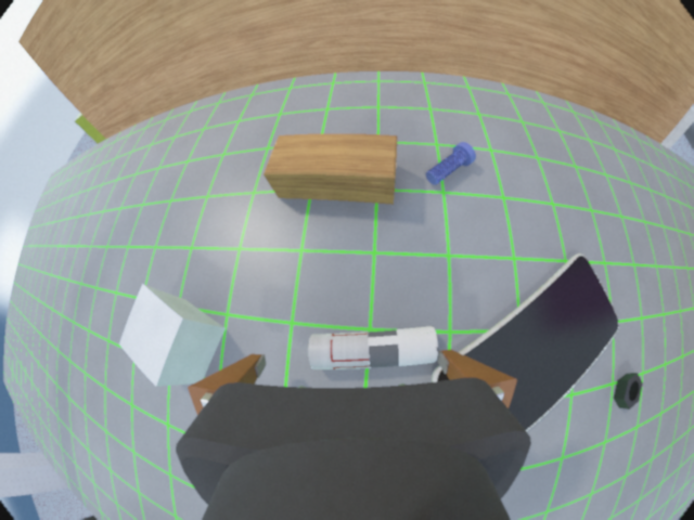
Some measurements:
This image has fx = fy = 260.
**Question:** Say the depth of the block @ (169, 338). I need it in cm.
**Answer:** 12.0 centimeters.

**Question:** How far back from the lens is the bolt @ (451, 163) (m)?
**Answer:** 0.173 meters.

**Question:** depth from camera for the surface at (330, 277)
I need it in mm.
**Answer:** 170 millimeters.

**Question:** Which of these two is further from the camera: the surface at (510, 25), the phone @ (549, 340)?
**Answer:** The surface at (510, 25).

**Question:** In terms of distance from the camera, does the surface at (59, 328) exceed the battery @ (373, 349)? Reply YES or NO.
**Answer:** YES.

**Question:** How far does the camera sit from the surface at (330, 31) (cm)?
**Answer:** 35.4 centimeters.

